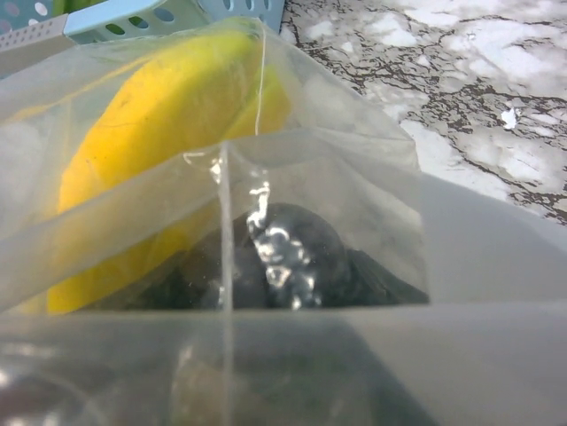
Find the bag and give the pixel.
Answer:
(292, 204)

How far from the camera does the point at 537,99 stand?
0.142m

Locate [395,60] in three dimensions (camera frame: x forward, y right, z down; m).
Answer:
(0.173, 0.055, -0.077)

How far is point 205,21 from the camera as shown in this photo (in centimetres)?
14.2

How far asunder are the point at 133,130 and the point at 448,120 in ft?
0.426

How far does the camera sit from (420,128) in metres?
0.159

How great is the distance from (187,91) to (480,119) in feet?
0.399

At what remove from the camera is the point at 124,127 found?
10.3 cm

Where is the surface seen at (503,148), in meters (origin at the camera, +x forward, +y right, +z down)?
(0.142, 0.090, -0.027)

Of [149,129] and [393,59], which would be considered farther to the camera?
[393,59]

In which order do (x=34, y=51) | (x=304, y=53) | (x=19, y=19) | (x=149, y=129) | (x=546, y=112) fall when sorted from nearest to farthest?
(x=149, y=129)
(x=546, y=112)
(x=34, y=51)
(x=304, y=53)
(x=19, y=19)

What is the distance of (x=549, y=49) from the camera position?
0.477 ft

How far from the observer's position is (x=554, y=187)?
131mm

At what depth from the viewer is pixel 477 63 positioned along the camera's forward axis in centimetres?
15.6

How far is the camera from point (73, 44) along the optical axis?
15.2 cm

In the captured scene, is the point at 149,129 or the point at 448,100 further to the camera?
the point at 448,100

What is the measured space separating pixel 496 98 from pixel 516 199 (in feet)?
0.151

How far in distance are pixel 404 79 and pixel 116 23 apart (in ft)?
0.427
